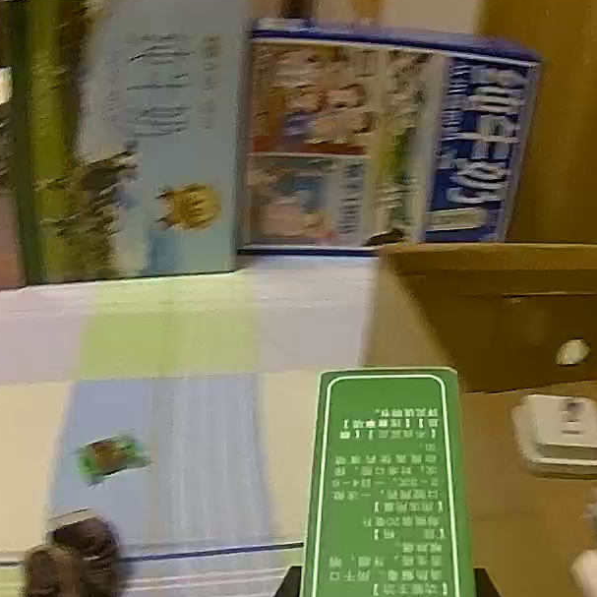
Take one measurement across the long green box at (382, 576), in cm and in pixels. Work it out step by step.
Real span: about 2.9 cm
Edge pixels: (303, 579), (471, 574)
Span in pixels = sqrt((471 - 303)^2 + (579 - 574)^2) = 168 px
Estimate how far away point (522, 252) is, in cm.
51.3
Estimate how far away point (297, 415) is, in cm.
54.0
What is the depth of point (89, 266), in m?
0.635
